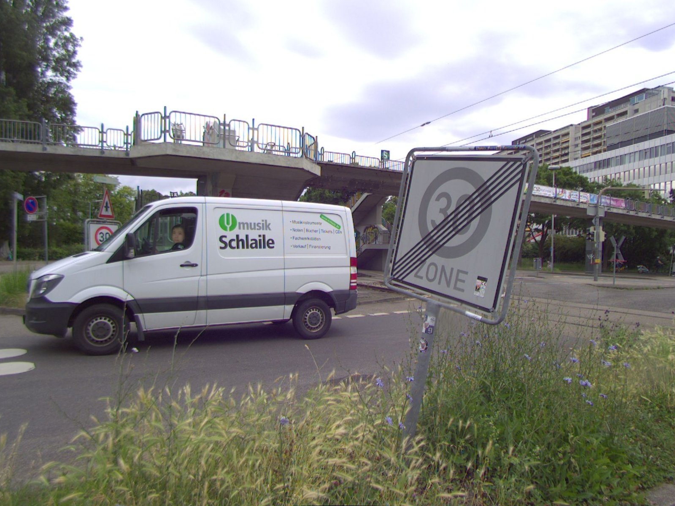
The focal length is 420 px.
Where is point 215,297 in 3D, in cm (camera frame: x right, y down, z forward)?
(-189, 66, 646)

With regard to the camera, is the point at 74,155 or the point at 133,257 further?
the point at 74,155

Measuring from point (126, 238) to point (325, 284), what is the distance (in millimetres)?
3229

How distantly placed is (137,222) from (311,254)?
2.79m

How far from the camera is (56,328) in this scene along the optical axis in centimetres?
561

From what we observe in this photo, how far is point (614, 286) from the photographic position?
17.9m

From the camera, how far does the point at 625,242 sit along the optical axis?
177 ft

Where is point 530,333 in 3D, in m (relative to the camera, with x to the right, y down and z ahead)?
(3.54, 1.42, 7.59)

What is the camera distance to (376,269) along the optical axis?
8.76 ft

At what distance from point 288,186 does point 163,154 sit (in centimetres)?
519

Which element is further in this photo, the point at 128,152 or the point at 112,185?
the point at 112,185

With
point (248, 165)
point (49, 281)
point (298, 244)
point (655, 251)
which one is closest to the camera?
point (49, 281)

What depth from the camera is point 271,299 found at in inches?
273

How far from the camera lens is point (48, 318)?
556 cm

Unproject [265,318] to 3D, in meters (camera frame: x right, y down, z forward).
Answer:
(-1.21, 1.06, 7.00)

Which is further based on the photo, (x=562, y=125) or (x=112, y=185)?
(x=112, y=185)

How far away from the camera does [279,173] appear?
15.0 meters

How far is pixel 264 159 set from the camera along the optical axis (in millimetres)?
13028

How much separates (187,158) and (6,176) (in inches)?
1233

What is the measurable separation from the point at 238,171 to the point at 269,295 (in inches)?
355

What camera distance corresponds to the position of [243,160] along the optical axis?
1284 centimetres

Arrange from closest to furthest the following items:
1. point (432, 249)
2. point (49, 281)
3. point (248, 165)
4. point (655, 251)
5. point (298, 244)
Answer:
point (432, 249), point (49, 281), point (298, 244), point (248, 165), point (655, 251)

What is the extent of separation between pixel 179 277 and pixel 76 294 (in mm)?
1326
